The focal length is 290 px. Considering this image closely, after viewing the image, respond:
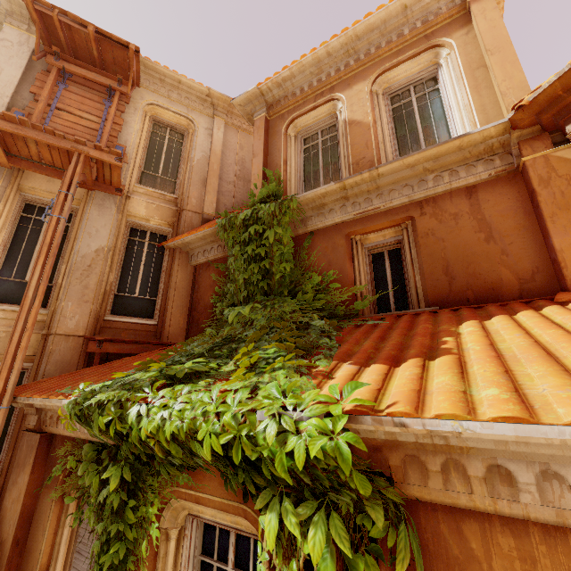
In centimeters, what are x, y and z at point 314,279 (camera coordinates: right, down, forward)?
(58, -12, 570)

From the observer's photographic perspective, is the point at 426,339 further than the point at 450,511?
Yes

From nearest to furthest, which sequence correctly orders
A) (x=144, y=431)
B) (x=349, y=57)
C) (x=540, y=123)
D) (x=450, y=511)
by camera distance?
(x=450, y=511), (x=144, y=431), (x=540, y=123), (x=349, y=57)

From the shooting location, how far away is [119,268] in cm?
740

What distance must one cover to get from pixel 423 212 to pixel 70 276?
24.7ft

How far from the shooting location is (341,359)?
295 centimetres

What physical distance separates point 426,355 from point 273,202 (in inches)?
182

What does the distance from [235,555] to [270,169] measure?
23.8 feet

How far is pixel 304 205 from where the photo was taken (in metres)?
6.05

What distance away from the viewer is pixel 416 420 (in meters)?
1.64

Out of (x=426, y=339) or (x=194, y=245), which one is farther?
(x=194, y=245)

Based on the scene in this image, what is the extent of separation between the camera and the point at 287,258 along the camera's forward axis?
5.91 metres

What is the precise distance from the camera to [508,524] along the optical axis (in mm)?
1770

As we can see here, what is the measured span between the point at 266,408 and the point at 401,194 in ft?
15.2

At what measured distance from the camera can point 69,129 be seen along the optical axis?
290 inches

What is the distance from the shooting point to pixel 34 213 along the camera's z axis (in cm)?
691

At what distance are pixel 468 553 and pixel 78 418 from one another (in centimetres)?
392

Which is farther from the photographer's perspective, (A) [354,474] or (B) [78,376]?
(B) [78,376]

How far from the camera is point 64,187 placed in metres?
5.60

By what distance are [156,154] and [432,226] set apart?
828cm

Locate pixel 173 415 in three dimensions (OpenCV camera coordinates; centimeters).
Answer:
(-95, 110, 243)

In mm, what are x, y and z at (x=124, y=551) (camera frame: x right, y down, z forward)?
(-1765, 2919, 3129)

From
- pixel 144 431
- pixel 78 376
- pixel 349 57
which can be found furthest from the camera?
pixel 349 57
